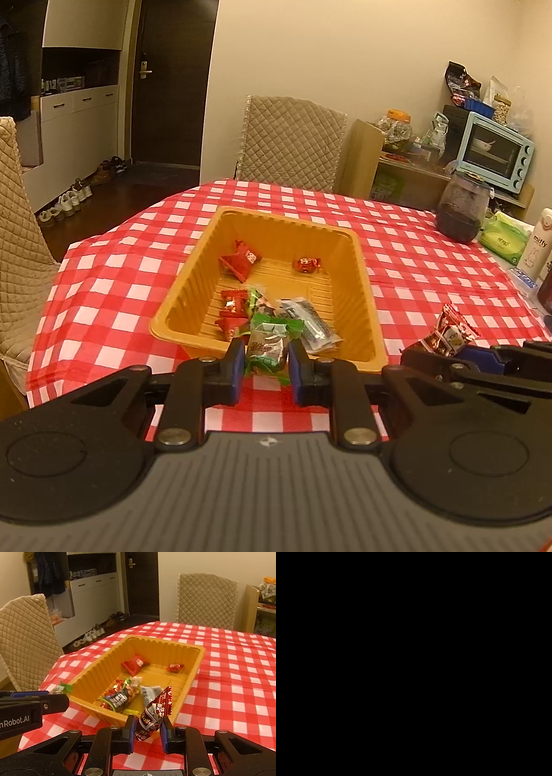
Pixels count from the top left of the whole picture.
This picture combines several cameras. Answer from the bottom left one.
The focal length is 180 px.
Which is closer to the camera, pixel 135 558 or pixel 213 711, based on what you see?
pixel 213 711

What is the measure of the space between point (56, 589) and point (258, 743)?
2.43 metres

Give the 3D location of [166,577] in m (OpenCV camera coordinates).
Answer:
(0.227, -0.732, 1.422)

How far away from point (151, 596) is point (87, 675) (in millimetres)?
3054

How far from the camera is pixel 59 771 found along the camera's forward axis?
5.3cm

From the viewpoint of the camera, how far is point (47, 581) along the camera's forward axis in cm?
184.4

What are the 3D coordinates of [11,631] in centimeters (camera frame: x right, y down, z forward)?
(-63.3, -17.0, 75.4)

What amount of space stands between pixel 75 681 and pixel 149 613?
124.65 inches

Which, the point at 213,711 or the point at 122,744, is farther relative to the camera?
the point at 213,711

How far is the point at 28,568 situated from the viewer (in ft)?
5.77

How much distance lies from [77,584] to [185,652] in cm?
227.1

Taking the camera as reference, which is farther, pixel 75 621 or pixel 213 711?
pixel 75 621

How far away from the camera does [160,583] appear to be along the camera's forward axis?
4.816 ft

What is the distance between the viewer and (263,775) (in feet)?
0.14

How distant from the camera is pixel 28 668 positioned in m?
0.86

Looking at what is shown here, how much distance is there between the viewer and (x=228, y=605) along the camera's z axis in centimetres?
111.7

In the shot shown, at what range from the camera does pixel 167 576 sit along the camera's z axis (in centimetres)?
140.7
